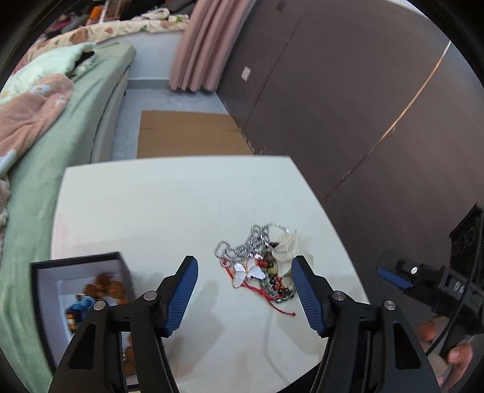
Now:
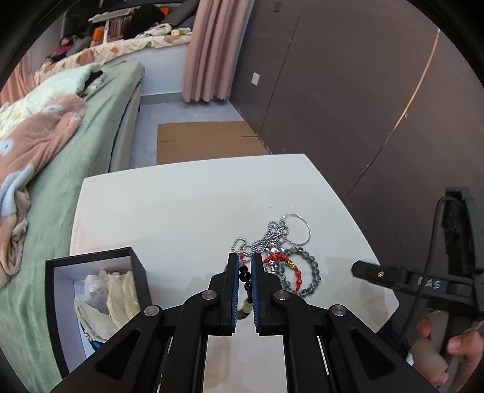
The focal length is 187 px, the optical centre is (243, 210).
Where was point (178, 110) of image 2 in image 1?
[164, 98]
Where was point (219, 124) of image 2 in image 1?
[203, 115]
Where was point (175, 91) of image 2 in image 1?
[162, 78]
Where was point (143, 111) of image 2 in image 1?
[129, 96]
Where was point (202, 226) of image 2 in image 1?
[187, 227]
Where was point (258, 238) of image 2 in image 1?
[241, 242]
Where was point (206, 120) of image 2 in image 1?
[190, 110]
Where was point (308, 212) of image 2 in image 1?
[289, 217]
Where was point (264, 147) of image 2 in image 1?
[246, 142]
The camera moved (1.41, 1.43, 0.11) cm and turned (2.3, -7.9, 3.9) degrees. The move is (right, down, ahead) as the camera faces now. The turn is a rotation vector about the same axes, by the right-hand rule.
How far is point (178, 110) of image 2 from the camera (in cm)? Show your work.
In image 1: (164, 98)
Lens distortion: too large to triangulate
Estimated depth ≈ 129.6 cm
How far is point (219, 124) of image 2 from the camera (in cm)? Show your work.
In image 1: (203, 115)
Lens distortion: too large to triangulate
Estimated depth ≈ 125.5 cm
